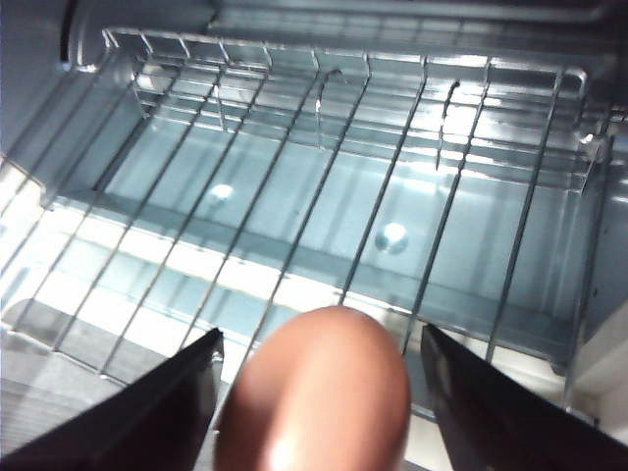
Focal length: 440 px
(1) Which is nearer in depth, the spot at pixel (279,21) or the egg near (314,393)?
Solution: egg near (314,393)
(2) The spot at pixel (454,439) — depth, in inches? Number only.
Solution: 3.9
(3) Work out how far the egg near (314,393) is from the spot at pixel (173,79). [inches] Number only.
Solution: 9.3
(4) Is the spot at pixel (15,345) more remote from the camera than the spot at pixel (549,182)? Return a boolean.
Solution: True
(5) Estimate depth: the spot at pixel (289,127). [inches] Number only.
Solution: 9.8
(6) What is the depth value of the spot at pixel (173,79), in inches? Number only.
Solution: 10.7
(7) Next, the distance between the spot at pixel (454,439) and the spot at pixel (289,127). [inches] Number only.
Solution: 7.5
